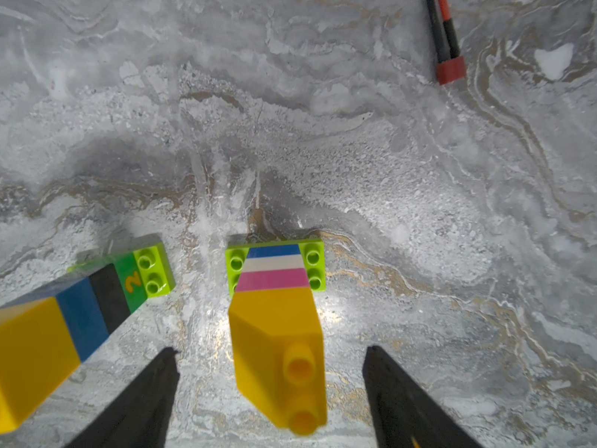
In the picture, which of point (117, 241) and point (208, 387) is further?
point (208, 387)

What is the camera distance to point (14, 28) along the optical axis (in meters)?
0.133

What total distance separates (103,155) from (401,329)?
229 millimetres

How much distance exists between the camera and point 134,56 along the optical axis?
14.2cm

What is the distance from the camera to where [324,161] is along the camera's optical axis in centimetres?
16.2

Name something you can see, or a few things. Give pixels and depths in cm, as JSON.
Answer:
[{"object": "lego", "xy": [277, 350], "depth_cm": 7.4}]

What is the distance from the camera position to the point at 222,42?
0.145 meters

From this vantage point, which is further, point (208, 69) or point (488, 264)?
point (488, 264)

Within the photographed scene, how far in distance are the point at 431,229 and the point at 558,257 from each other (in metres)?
0.086

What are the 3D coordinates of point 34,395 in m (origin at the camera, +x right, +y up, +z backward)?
(-0.095, -0.058, -0.082)

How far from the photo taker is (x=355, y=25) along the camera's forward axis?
0.491 feet

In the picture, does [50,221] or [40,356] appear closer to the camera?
[40,356]

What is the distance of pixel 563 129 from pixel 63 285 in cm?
29.1

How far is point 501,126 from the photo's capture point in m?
0.167

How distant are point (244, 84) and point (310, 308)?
0.129 meters

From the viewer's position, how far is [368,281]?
178mm

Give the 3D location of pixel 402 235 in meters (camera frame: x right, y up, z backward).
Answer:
(0.068, -0.007, -0.174)

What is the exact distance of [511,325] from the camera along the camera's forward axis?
19.2 centimetres
